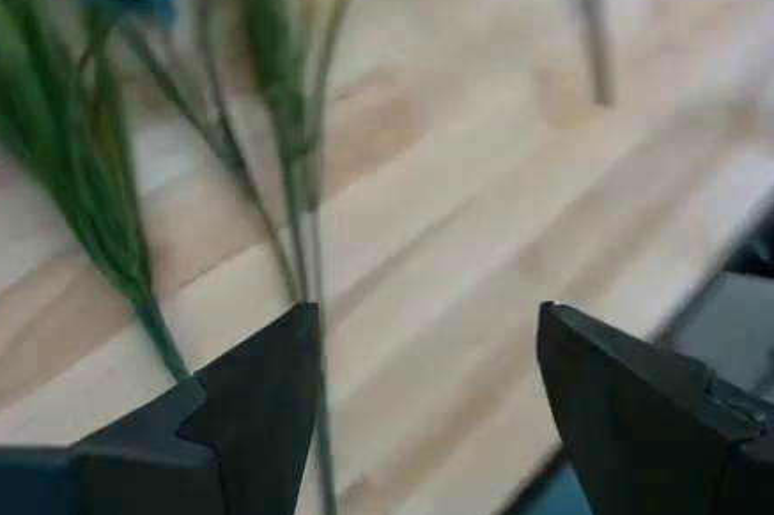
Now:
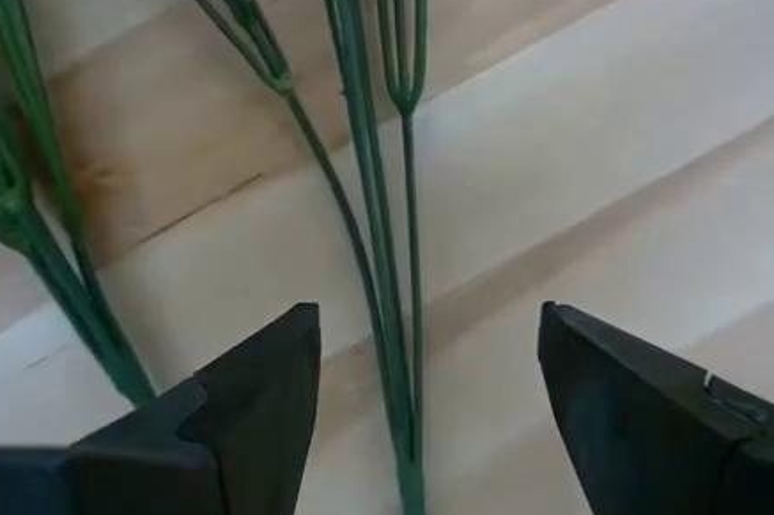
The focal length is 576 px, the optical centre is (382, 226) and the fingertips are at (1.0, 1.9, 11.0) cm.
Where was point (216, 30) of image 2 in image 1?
[225, 173]
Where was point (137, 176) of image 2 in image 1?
[175, 252]
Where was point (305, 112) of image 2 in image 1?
[264, 213]
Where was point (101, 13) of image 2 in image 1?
[162, 166]
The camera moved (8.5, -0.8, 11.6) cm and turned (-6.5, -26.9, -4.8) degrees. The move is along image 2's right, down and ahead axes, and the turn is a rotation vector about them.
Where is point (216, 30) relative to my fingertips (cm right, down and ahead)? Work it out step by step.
In image 1: (225, 173)
Lens distortion: small
Corrected for the turn = (225, 173) rotated by (6.5, 26.9, 4.8) degrees = (508, 105)
Disparity in x = 508 - 216 = 292 px
Pixels from centre = 508 - 382 = 126 px
Depth = (focal length · move right - pixels from centre · move ahead) / disparity = (576 · 8.5 - 126 · 11.6) / 292 = (4896 - 1461.6) / 292 = 3434.4 / 292 = 11.8 cm
Right of the camera = (x - centre x) · depth / focal length = (216 - 382) · 11.8 / 576 = -3.4 cm
Down from the camera = (y - centre y) · depth / focal length = (30 - 226) · 11.8 / 576 = -4.0 cm
From the fingertips = (right, down, depth) - fingertips = (-3.4, -4.0, 11.8) - (1.0, 1.9, 11.0) = (-4.4, -5.9, 0.8) cm
Would the fingertips close on that exact spot? no
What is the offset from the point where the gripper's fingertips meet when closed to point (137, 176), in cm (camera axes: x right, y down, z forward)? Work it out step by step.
In image 1: (175, 252)
Lens distortion: small
Corrected for the turn = (175, 252) rotated by (6.5, 26.9, 4.8) degrees = (455, 180)
Disparity in x = 455 - 137 = 318 px
Pixels from centre = 455 - 382 = 73 px
Depth = (focal length · move right - pixels from centre · move ahead) / disparity = (576 · 8.5 - 73 · 11.6) / 318 = (4896 - 846.8) / 318 = 4049.2 / 318 = 12.7 cm
Right of the camera = (x - centre x) · depth / focal length = (137 - 382) · 12.7 / 576 = -5.4 cm
Down from the camera = (y - centre y) · depth / focal length = (176 - 226) · 12.7 / 576 = -1.1 cm
From the fingertips = (right, down, depth) - fingertips = (-5.4, -1.1, 12.7) - (1.0, 1.9, 11.0) = (-6.4, -3.0, 1.7) cm
Would the fingertips close on that exact spot? no
